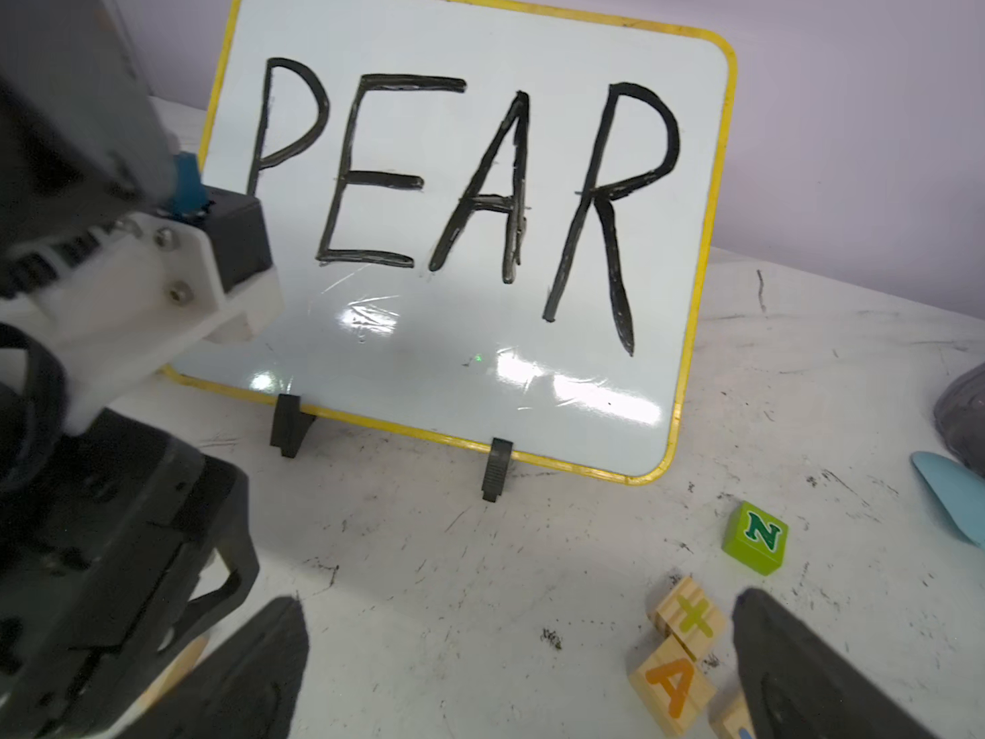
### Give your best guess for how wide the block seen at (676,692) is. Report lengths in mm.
About 32 mm.

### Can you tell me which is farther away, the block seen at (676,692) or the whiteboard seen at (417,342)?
The whiteboard is farther.

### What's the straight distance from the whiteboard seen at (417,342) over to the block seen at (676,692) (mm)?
232 mm

